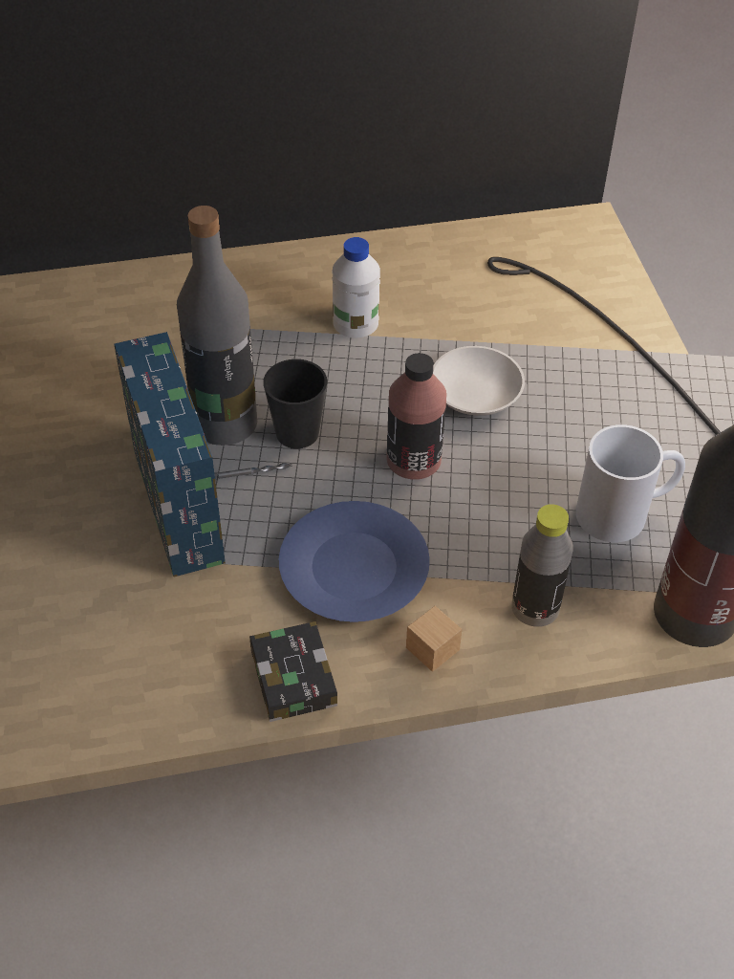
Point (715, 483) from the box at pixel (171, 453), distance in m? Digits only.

0.5

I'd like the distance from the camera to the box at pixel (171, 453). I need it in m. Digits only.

1.3

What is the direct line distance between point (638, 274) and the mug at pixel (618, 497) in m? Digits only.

0.5

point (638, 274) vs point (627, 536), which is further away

point (638, 274)

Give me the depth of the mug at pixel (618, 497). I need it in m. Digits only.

1.4

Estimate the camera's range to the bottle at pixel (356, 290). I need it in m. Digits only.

1.6

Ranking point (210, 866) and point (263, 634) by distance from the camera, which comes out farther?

point (210, 866)

